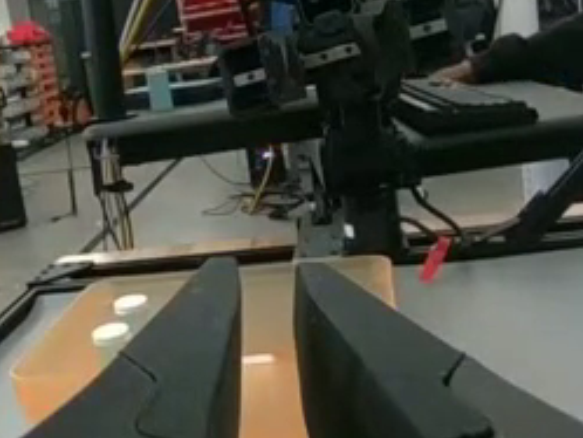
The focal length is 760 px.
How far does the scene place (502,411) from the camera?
6.8cm

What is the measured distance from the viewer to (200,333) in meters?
0.08

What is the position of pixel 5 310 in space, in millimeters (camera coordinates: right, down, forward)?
(-239, 76, 617)

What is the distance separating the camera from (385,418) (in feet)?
0.24

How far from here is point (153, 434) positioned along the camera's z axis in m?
0.06

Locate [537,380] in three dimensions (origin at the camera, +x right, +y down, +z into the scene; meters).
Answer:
(0.135, 0.089, 0.451)

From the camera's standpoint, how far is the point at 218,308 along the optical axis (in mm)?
88

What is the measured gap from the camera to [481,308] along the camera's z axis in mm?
534

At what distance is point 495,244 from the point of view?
2.042 feet

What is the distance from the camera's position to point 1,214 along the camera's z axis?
11.262 feet

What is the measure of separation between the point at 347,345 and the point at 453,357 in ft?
0.04

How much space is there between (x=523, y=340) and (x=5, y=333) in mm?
388

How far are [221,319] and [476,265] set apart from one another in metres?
0.53

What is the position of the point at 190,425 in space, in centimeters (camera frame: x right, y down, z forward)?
(-0.8, 1.7, 6.3)

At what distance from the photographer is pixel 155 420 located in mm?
62

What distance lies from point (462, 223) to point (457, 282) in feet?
0.36

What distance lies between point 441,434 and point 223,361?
22 mm
